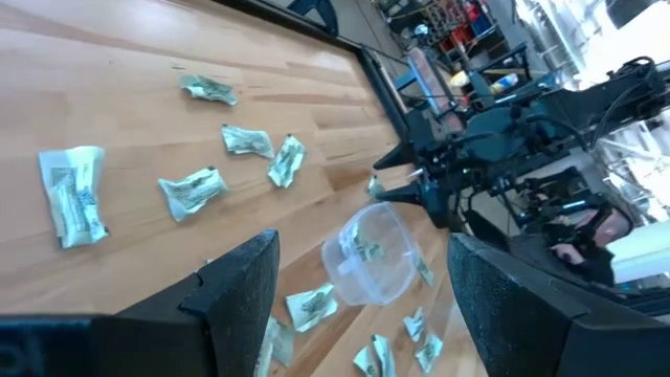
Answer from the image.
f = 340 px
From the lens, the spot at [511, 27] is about 158.6 in away.
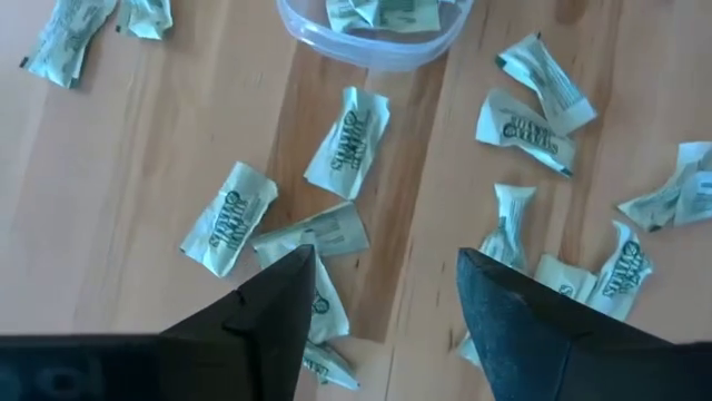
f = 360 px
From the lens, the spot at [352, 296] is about 8.1 in away.
